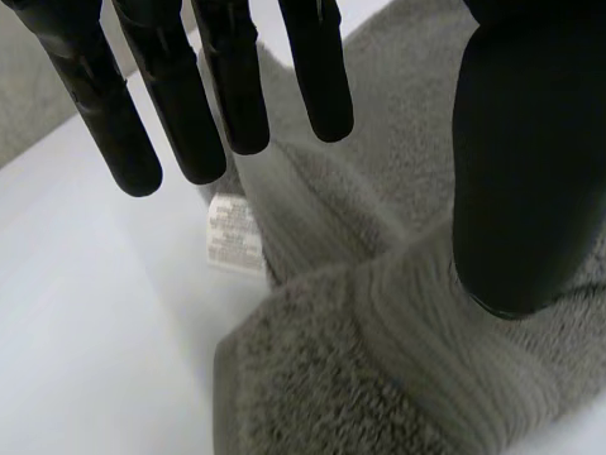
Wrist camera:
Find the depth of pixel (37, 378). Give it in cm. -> About 28.2 cm from the camera.
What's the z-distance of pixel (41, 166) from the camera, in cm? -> Looks like 52.2 cm.
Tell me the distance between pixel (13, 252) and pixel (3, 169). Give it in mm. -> Straight line: 218 mm.
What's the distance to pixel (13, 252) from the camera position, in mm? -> 407 mm, roughly.
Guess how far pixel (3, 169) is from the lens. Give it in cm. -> Estimated at 57.5 cm.
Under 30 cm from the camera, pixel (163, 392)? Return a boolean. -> true
